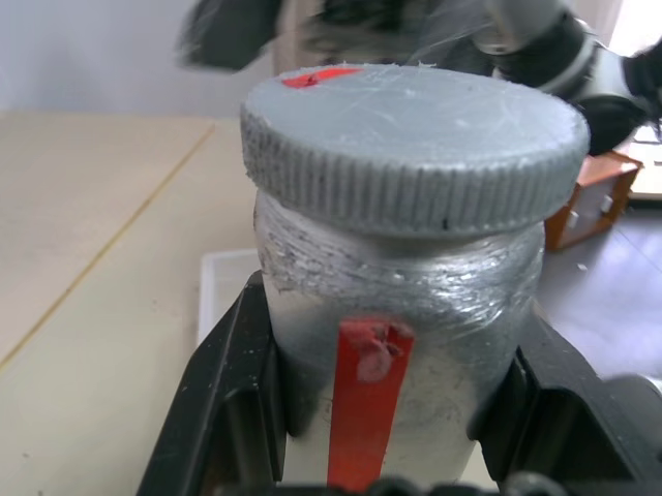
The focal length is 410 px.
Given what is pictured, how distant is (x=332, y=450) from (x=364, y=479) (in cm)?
1.0

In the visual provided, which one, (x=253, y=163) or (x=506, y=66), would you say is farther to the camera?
(x=506, y=66)

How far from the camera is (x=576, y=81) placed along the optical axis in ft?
0.890

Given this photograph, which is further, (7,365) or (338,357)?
(7,365)

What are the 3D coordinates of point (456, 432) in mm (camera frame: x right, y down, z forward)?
(21, 31, 68)

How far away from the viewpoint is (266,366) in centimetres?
6.3

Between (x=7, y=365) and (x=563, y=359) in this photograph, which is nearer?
(x=563, y=359)

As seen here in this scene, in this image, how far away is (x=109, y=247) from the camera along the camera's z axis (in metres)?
0.377

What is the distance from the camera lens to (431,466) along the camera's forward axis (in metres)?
0.073

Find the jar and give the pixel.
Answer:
(398, 342)

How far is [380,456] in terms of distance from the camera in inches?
2.71

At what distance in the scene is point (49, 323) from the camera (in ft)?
0.973

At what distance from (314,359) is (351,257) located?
18 millimetres

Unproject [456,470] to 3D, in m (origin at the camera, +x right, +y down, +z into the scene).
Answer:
(0.024, 0.043, 0.079)

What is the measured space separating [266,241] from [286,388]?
0.027 metres

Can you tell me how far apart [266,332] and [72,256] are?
37.0 centimetres

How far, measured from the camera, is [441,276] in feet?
0.174

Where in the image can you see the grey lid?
[414, 140]

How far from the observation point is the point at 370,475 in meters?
0.073
